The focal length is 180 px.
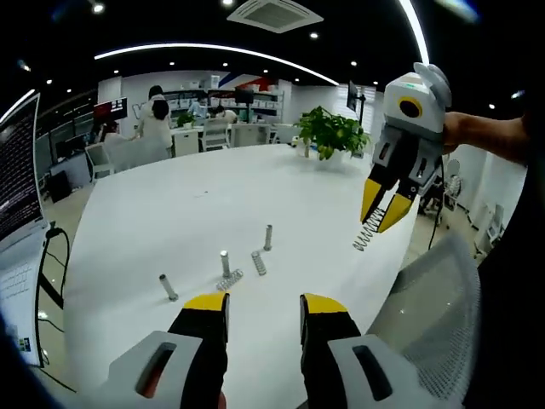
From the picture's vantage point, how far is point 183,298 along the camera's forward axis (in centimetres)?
24.8

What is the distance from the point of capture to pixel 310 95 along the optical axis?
595.1 centimetres

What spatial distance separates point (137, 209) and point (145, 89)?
5.902 metres

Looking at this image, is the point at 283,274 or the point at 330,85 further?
the point at 330,85

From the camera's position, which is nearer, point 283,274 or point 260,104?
point 283,274

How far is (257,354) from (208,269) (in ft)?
0.583

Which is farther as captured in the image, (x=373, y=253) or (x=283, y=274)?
(x=373, y=253)

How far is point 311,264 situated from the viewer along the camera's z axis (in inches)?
13.39

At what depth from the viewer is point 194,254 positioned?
0.339m

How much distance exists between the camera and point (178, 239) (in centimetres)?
37.3

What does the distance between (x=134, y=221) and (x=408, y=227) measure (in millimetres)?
863

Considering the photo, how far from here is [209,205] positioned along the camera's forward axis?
1.670 feet

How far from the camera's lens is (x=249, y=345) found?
0.197m

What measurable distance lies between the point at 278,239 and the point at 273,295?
0.485ft

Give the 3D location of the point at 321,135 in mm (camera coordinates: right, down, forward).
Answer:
(259, -373, 792)

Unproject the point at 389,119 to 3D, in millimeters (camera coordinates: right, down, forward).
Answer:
(144, -110, 156)

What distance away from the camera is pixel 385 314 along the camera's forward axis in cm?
23.3
